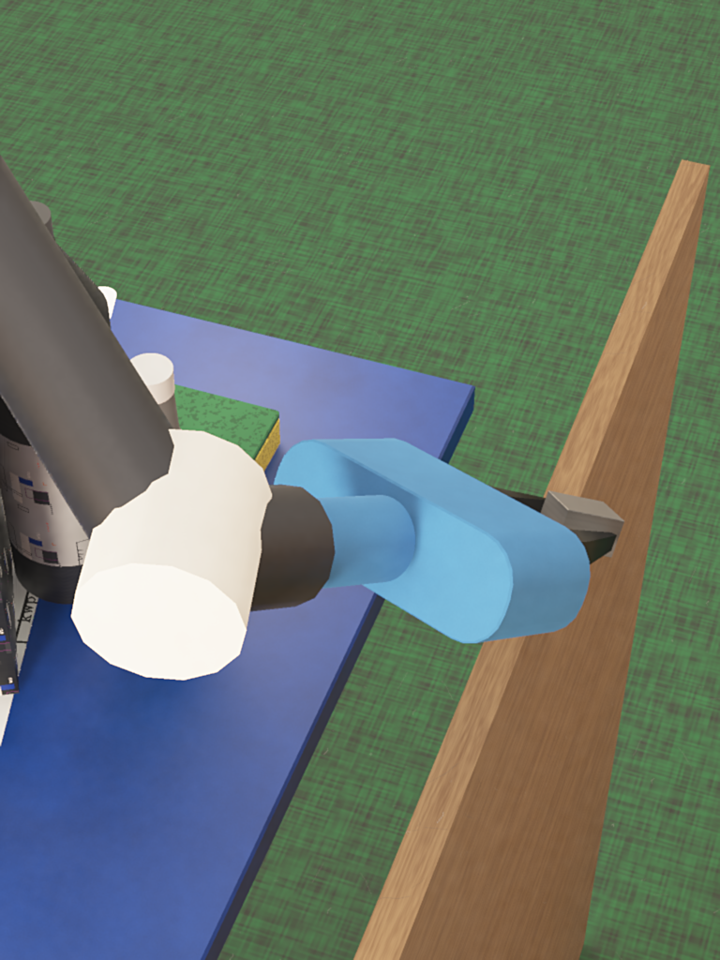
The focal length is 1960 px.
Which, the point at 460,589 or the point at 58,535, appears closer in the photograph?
the point at 460,589

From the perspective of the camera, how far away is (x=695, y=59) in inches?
128.22

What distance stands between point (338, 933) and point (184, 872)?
2.862 ft

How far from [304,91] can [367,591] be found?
1919 mm

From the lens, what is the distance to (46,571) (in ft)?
4.495

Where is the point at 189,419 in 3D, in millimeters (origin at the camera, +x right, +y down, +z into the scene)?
(-129, -46, 1480)

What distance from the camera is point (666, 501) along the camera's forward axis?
99.50 inches

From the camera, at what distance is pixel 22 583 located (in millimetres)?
1402

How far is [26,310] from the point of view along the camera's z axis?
2.633ft

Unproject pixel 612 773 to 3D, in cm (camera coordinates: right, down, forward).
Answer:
(28.7, 33.3, 222.0)

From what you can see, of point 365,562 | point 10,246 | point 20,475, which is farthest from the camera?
point 20,475

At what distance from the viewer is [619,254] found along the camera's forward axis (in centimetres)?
288.7

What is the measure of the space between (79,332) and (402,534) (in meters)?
0.180

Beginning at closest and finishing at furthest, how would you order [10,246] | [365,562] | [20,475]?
[10,246], [365,562], [20,475]

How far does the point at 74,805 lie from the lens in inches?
49.98

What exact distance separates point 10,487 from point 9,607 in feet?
0.271

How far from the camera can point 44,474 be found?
130.0 cm

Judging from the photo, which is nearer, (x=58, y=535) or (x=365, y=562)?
(x=365, y=562)

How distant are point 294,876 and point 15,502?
0.905m

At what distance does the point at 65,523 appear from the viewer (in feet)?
4.375

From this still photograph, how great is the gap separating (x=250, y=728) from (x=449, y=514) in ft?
1.538

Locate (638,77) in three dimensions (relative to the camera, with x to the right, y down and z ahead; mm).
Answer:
(459, -662, 3218)

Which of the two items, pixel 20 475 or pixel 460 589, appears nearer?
pixel 460 589
